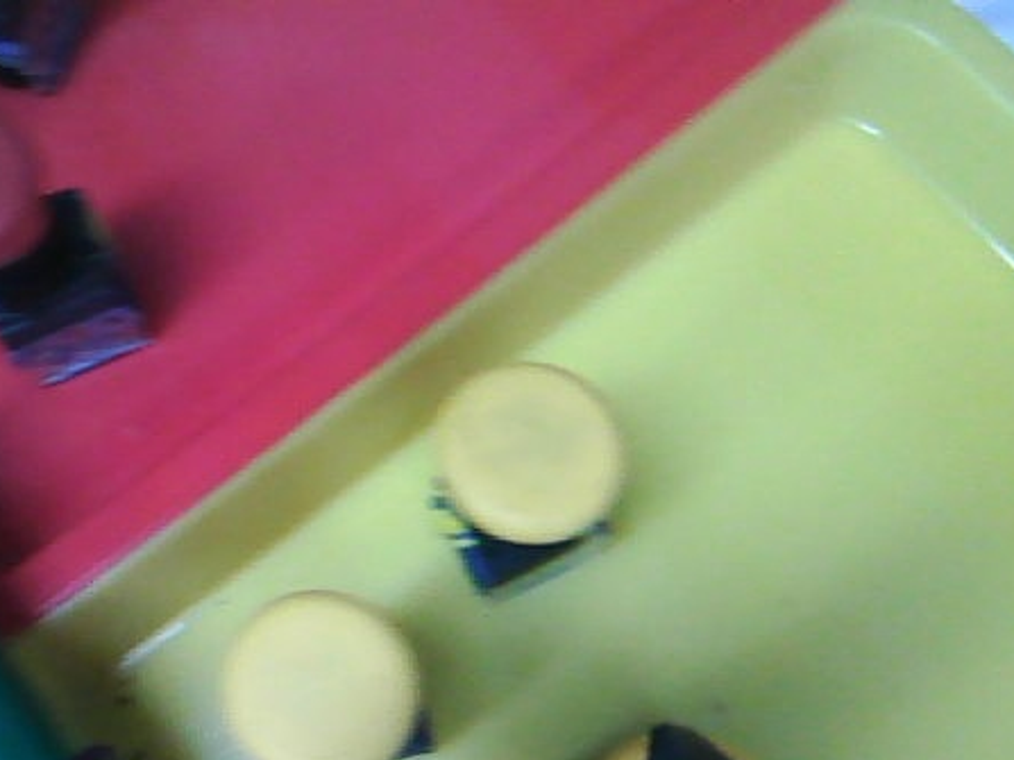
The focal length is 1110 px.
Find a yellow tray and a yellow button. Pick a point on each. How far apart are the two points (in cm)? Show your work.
Yellow tray: pixel (833, 311), depth ≈ 30.3 cm
Yellow button: pixel (531, 452), depth ≈ 22.4 cm
Offset in the image plane ≈ 10.1 cm
Depth offset = 30.3 − 22.4 = 7.9 cm
Distance = √(offset in the image plane² + depth offset²) = √(10.1² + 7.9²) = 12.8 cm
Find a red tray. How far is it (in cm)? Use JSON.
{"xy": [309, 171], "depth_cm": 33.0}
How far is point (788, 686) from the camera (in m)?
0.279
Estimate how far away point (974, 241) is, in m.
0.306
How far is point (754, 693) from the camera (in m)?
0.279
